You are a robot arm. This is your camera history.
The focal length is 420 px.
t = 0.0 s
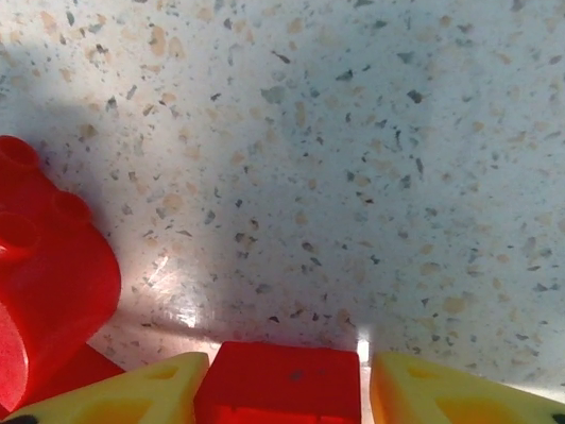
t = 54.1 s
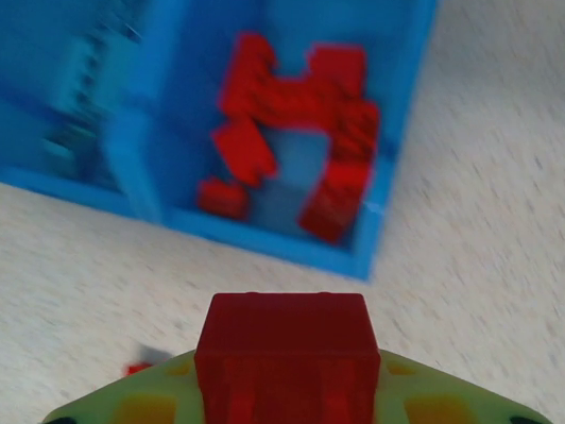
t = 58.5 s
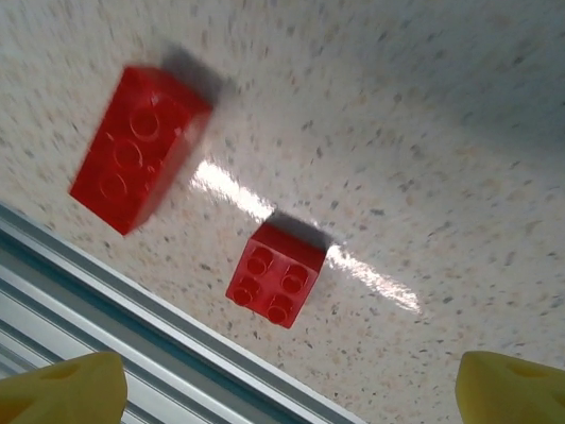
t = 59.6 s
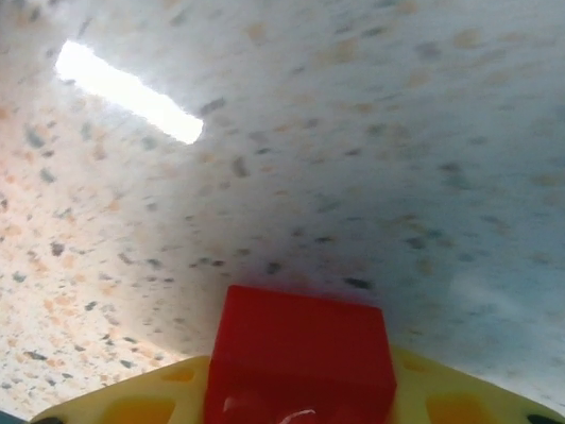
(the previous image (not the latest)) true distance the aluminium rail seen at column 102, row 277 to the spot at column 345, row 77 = 16.3 cm
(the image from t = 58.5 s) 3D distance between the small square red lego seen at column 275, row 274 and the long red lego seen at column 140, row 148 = 7.4 cm
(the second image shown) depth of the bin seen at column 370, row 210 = 20.4 cm
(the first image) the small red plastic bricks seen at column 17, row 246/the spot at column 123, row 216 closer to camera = The small red plastic bricks seen at column 17, row 246
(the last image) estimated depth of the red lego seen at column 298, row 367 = 7.0 cm
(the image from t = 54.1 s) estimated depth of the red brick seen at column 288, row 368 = 6.9 cm
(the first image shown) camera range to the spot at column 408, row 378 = 7.5 cm
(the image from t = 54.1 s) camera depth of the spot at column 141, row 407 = 6.8 cm
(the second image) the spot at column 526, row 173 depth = 29.3 cm
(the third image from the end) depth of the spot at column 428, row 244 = 30.0 cm
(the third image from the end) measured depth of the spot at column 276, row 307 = 8.1 cm
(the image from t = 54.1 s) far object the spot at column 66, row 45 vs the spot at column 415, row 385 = The spot at column 66, row 45
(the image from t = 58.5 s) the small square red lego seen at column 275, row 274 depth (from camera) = 17.0 cm
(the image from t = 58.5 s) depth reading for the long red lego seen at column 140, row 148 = 16.5 cm
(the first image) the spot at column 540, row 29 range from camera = 7.3 cm
